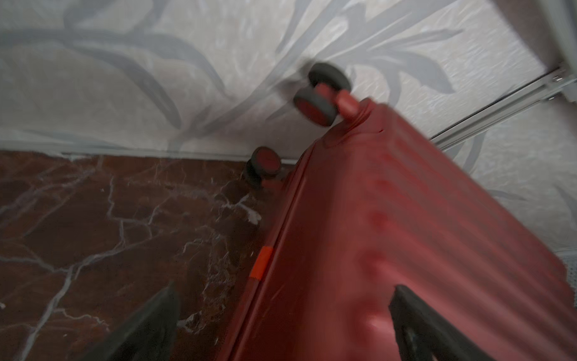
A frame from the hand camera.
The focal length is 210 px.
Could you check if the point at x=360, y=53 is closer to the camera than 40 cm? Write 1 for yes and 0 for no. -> 1
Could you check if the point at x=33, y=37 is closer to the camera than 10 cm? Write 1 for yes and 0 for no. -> 0
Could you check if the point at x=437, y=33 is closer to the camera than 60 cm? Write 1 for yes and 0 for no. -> 1
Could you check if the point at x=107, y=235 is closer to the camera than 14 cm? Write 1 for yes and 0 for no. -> 0
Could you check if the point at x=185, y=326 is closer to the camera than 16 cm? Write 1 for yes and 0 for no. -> 0
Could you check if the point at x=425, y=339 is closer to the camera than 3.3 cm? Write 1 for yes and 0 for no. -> 0
